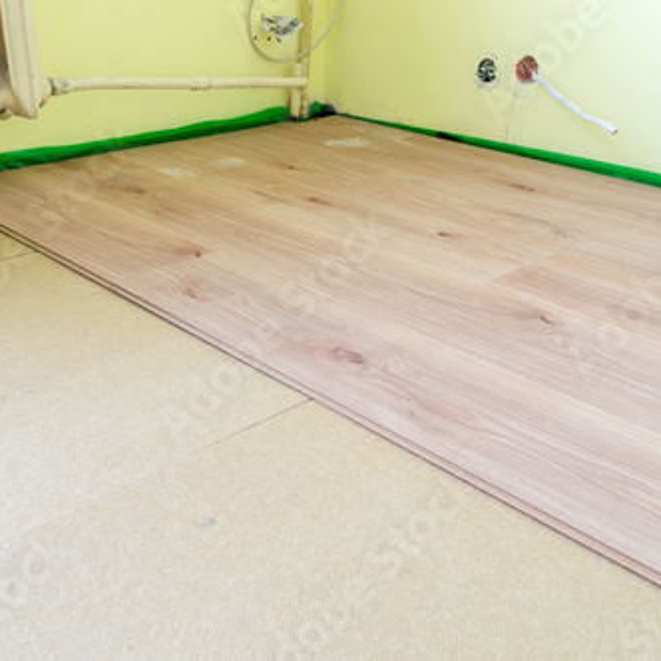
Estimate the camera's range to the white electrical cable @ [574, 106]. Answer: 237.5cm
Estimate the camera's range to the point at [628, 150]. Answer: 234.1cm
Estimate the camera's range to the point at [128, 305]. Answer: 165.4cm
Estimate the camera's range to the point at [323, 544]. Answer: 127.4cm
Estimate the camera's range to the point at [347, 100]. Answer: 281.7cm
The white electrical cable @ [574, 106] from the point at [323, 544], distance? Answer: 146.7cm
